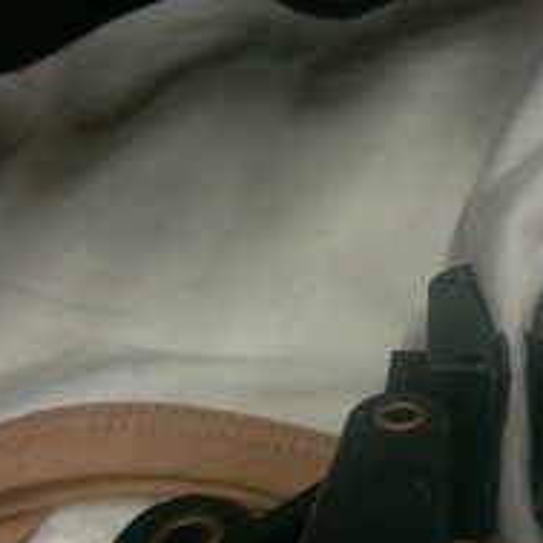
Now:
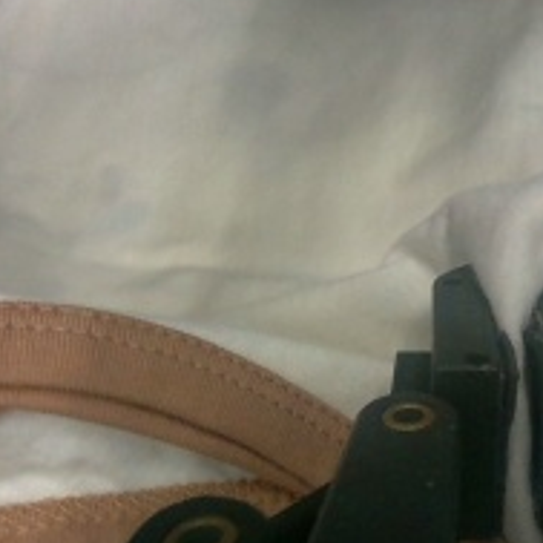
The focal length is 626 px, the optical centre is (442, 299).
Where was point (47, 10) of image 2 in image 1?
out of view
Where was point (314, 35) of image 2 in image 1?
out of view
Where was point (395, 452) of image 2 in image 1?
on the gripper
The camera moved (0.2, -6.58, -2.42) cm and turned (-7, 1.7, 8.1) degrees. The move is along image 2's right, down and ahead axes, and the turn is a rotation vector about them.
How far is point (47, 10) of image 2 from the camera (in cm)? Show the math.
Match in image 1: out of view, so can't triangulate
Depth ≈ 21.3 cm
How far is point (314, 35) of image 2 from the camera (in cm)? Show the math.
Match in image 1: out of view, so can't triangulate
Depth ≈ 19.2 cm
